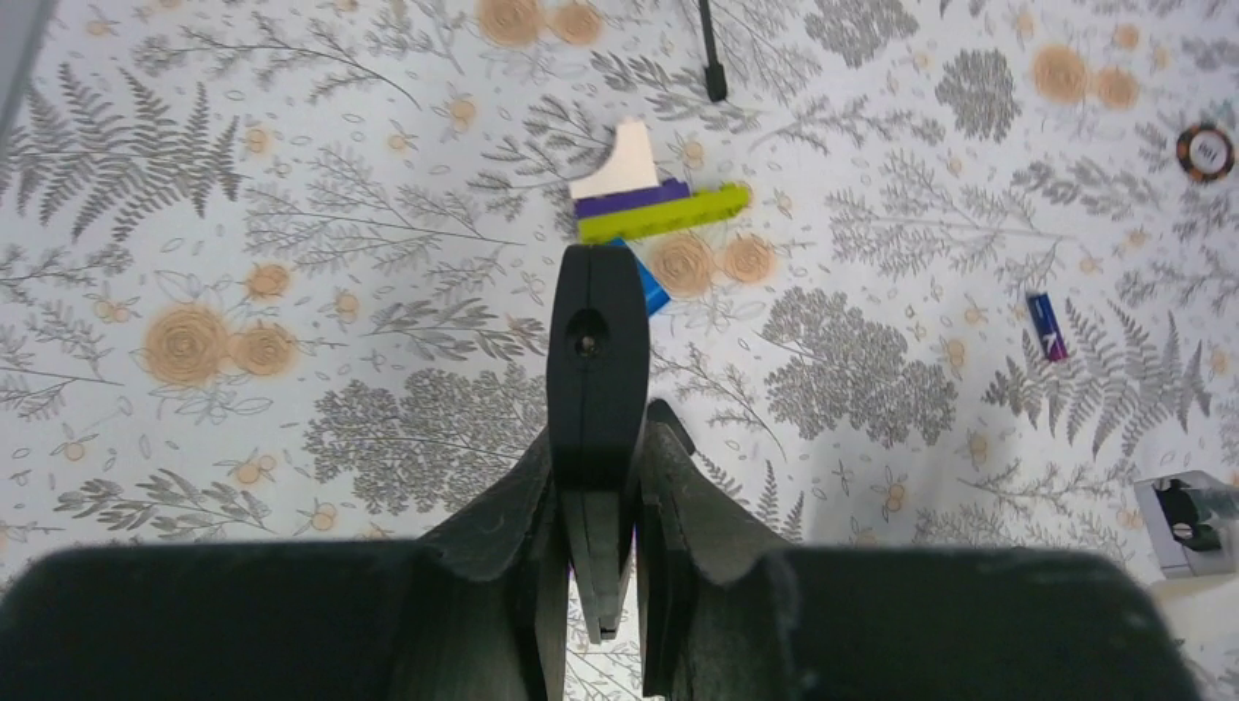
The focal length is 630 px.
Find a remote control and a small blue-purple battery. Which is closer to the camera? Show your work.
Remote control: pixel (596, 352), depth ≈ 8.5 cm
Small blue-purple battery: pixel (1048, 326), depth ≈ 38.6 cm
Comparison: 8.5 < 38.6
Answer: remote control
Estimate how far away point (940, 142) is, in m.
0.397
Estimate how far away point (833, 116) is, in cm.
39.1
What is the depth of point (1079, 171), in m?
0.406
